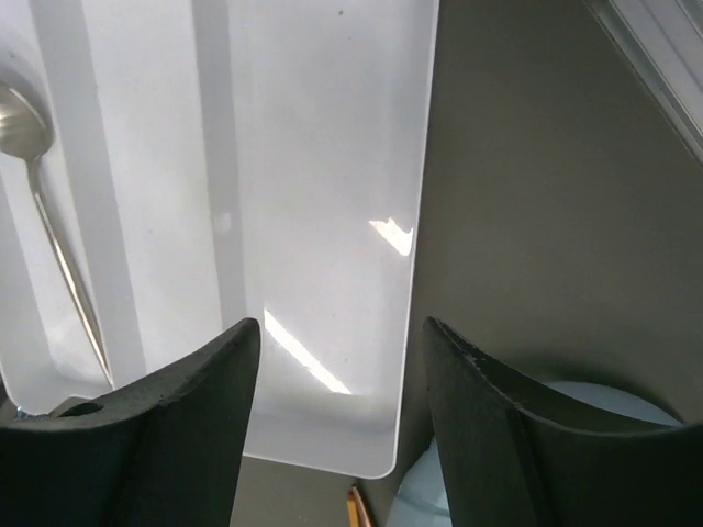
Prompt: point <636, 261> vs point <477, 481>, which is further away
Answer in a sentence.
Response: I'd go with point <636, 261>.

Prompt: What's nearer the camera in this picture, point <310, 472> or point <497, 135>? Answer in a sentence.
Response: Pretty sure it's point <497, 135>.

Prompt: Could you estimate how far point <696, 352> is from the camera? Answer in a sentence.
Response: It's about 9.0 inches away.

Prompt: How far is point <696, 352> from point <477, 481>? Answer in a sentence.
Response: That's roughly 8.3 inches.

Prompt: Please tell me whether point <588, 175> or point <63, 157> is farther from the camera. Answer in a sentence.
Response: I think point <63, 157>.

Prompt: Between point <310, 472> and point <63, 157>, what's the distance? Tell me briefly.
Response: About 10.6 inches.

